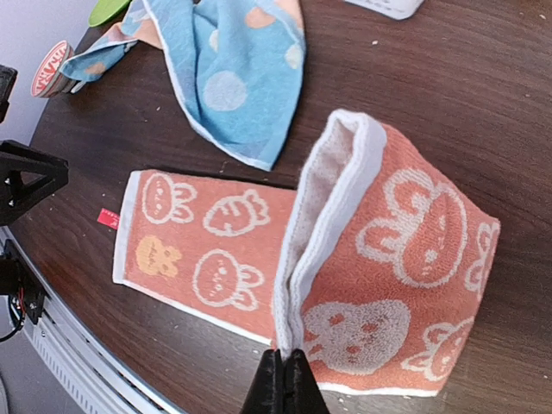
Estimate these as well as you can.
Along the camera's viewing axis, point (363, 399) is 7.5 inches out.
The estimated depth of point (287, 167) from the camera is 9.8 inches.
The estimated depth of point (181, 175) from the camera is 10.5 inches.
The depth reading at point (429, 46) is 9.0 inches.
